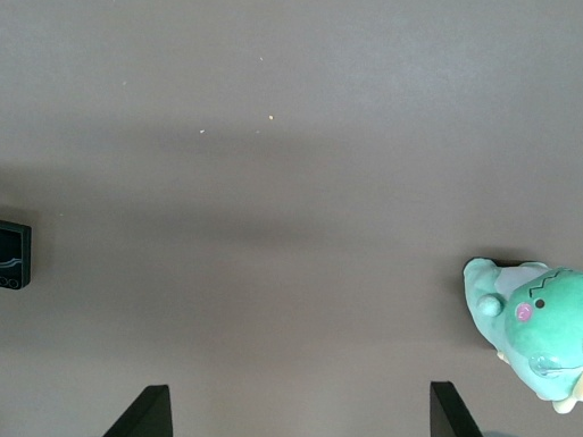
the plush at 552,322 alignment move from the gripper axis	Right by 21 cm, down by 5 cm
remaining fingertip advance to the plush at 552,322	21 cm
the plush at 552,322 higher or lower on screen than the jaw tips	Higher
